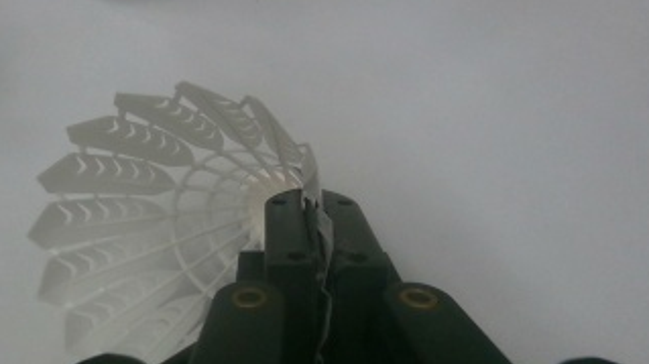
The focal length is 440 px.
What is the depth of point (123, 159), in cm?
14.4
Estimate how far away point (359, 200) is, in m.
0.15
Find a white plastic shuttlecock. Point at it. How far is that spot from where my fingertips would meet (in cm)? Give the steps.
Where the fingertips would meet: at (298, 238), depth ≈ 11.2 cm
White plastic shuttlecock: at (173, 173), depth ≈ 14.9 cm
Forward = object depth - fingertip depth = 14.9 - 11.2 = 3.7 cm
Right of the fingertips ≈ -3.9 cm
Down from the fingertips ≈ -1.9 cm
Distance = √(forward² + right² + down²) = √(3.7² + (-3.9)² + (-1.9)²) = 5.7 cm
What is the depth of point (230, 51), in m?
0.18
